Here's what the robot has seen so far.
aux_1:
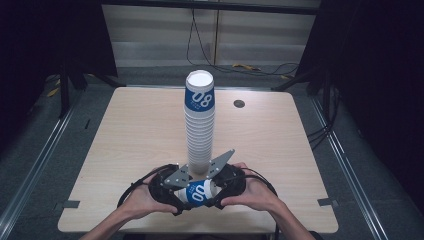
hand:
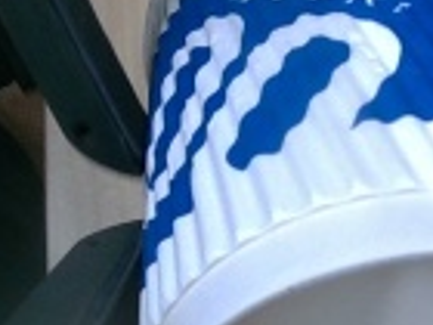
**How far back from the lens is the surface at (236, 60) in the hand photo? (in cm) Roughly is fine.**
about 7 cm

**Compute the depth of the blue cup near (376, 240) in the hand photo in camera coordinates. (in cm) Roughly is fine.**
about 5 cm

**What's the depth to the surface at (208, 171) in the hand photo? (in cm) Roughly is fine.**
about 6 cm

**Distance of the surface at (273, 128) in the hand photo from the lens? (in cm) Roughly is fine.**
about 6 cm

